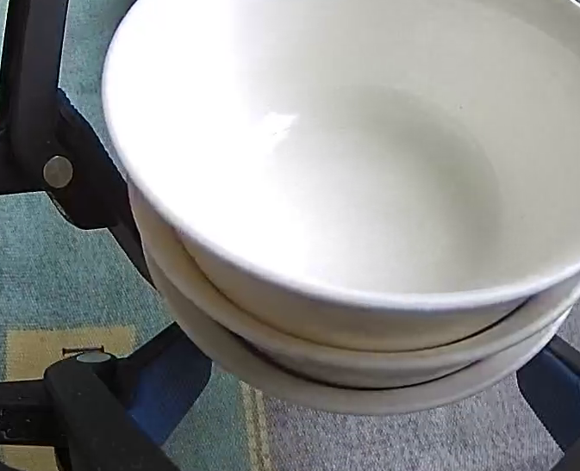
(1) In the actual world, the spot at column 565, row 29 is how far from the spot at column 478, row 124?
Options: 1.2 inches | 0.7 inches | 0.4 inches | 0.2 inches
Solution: 1.2 inches
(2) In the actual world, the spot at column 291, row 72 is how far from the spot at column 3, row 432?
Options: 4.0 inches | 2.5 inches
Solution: 4.0 inches
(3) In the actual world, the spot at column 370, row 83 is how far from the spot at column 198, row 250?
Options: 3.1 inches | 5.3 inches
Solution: 3.1 inches
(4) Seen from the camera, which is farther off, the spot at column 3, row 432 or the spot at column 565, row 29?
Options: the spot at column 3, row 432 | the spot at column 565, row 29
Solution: the spot at column 565, row 29
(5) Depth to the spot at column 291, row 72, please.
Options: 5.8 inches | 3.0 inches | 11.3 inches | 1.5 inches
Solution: 5.8 inches
